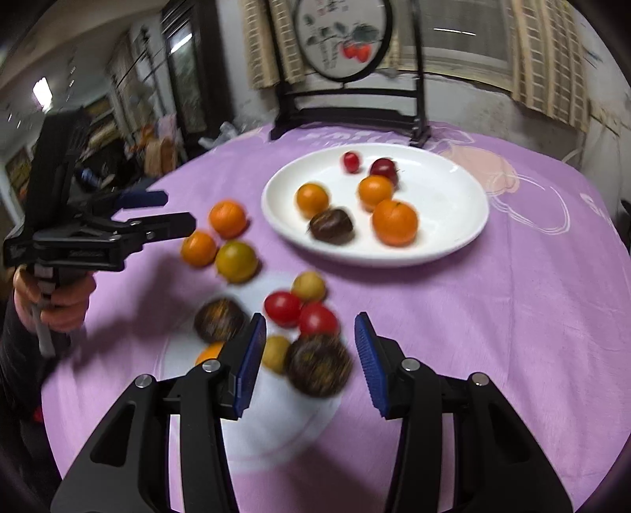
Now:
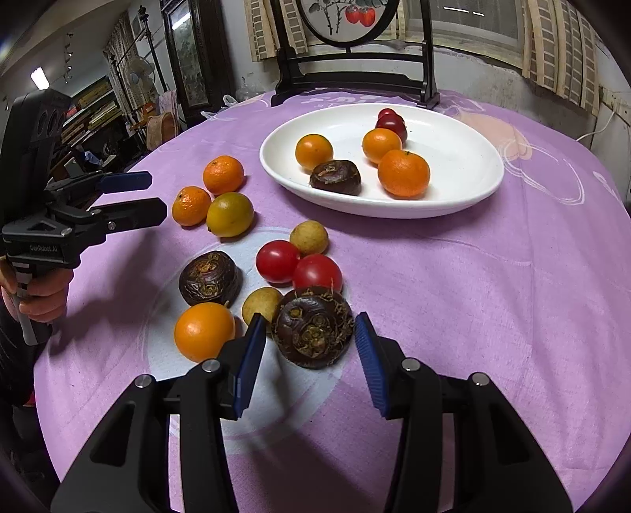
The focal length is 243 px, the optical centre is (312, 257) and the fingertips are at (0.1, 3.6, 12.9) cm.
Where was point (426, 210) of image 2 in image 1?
[414, 258]
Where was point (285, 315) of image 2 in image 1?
[296, 359]
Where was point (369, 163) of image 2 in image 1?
[364, 210]
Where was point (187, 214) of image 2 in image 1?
[196, 256]
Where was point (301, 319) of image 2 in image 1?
[311, 361]
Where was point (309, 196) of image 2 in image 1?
[308, 247]
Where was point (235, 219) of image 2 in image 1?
[241, 266]
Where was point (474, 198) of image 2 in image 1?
[460, 243]
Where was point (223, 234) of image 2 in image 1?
[231, 279]
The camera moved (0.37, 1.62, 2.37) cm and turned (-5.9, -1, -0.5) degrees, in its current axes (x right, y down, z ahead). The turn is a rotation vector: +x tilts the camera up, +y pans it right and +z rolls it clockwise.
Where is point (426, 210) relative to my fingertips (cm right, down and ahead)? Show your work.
In image 1: (414, 258)
Lens distortion: too large to triangulate
Depth ≈ 14.2 cm
Right of the camera ≈ 7.3 cm
Down from the camera ≈ -3.0 cm
From the fingertips = (right, down, depth) - fingertips = (7.3, -3.0, 14.2) - (0.1, 3.6, 12.9) = (7.2, -6.6, 1.3) cm
Would the fingertips close on that exact spot? no
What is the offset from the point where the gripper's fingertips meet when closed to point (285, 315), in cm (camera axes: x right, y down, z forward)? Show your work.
In image 1: (296, 359)
Lens distortion: too large to triangulate
Depth ≈ 11.4 cm
Right of the camera = (x - centre x) * depth / focal length = (285 - 312) * 11.4 / 243 = -1.3 cm
Down from the camera = (y - centre y) * depth / focal length = (315 - 257) * 11.4 / 243 = 2.7 cm
From the fingertips = (right, down, depth) - fingertips = (-1.3, 2.7, 11.4) - (0.1, 3.6, 12.9) = (-1.4, -0.9, -1.5) cm
Would the fingertips close on that exact spot? maybe
